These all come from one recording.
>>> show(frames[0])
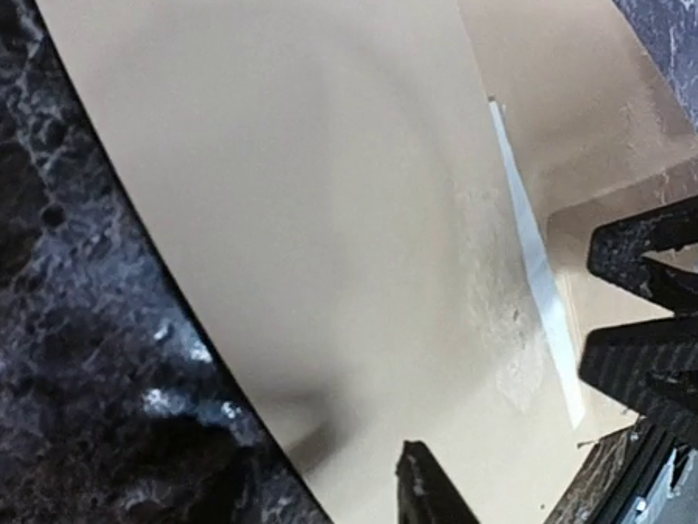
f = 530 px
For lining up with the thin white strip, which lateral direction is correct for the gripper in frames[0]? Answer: Right
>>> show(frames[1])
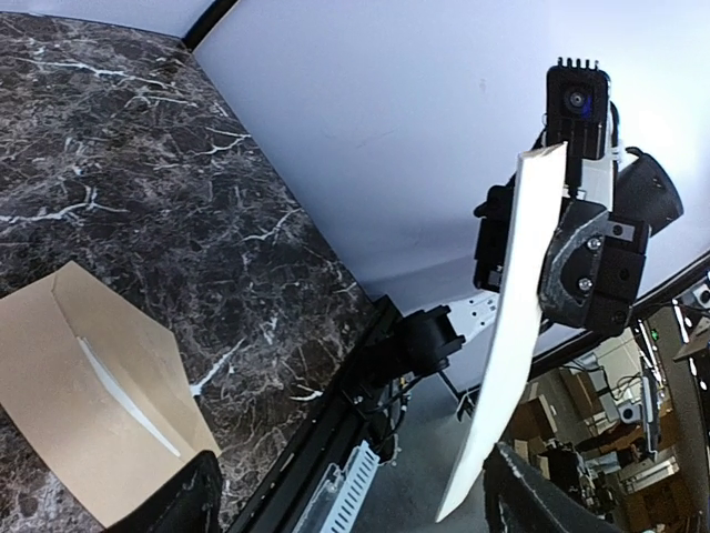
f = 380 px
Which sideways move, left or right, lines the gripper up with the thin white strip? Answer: Left
